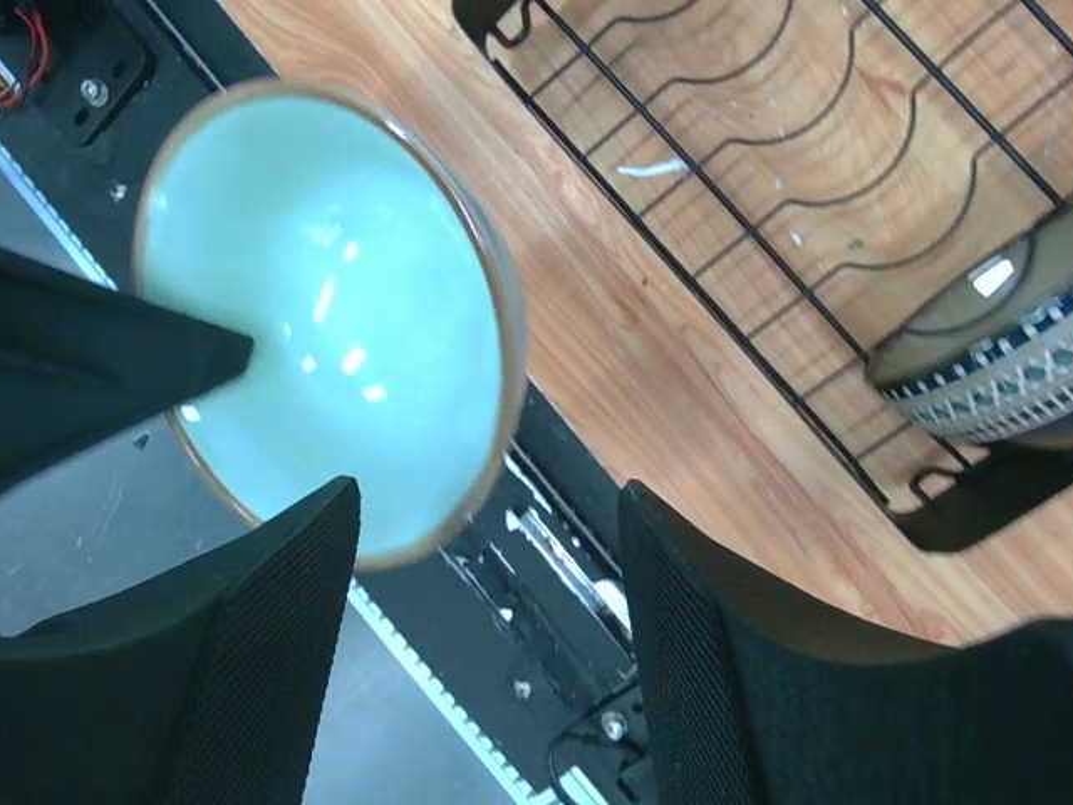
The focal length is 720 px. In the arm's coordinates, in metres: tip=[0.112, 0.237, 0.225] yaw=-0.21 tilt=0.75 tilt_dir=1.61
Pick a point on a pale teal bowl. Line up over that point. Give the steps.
Pale teal bowl: pixel (321, 244)
Spot straight below the gripper: (603, 378)
Gap right in the picture ≈ -0.060 m
Gap up in the picture ≈ 0.055 m
Picture right, in the arm's axes = (cos(yaw), sin(yaw)) = (cos(-0.21), sin(-0.21)) = (0.978, -0.208)
Picture up, in the arm's axes = (-sin(yaw), cos(yaw)) = (0.208, 0.978)
Move = gap right × picture right + gap up × picture up = -0.060 × (0.978, -0.208) + 0.055 × (0.208, 0.978) = (-0.047, 0.066) m
New position = tip + move = (0.112, 0.237) + (-0.047, 0.066) = (0.065, 0.303) m
Distance to move = √((-0.047)² + 0.066²) = 0.081 m
Already lined up (within 0.02 m)? 0.081 ≥ 0.02, so no
